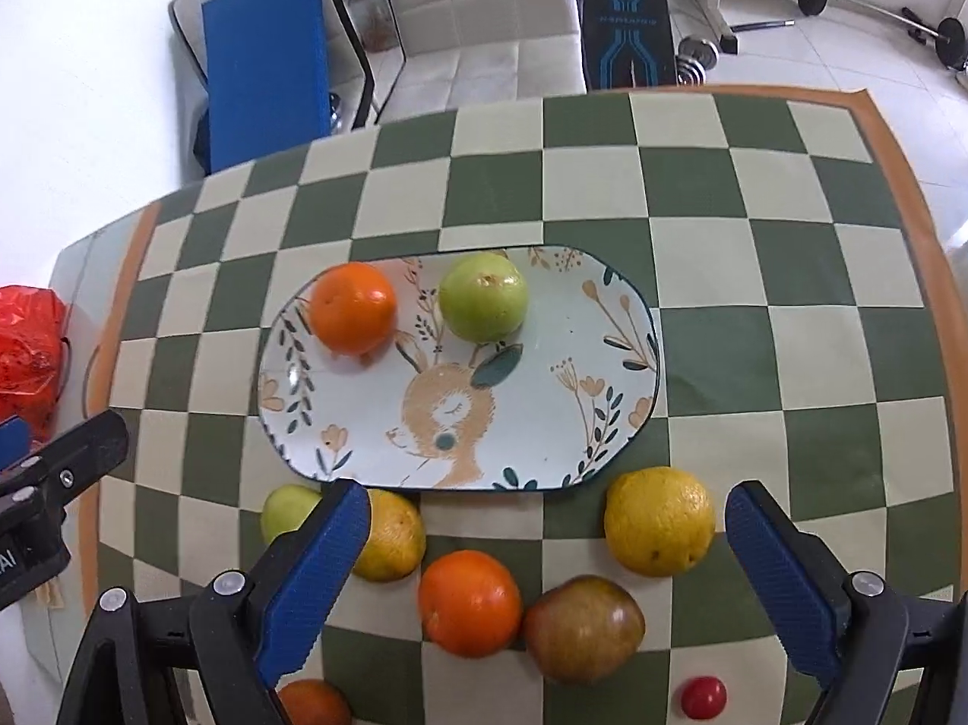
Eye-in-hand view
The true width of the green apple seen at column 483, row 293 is 5 cm.
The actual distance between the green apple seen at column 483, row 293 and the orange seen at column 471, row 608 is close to 17 cm.
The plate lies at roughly 29 cm from the camera.
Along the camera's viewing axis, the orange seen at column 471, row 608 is 21 cm out.
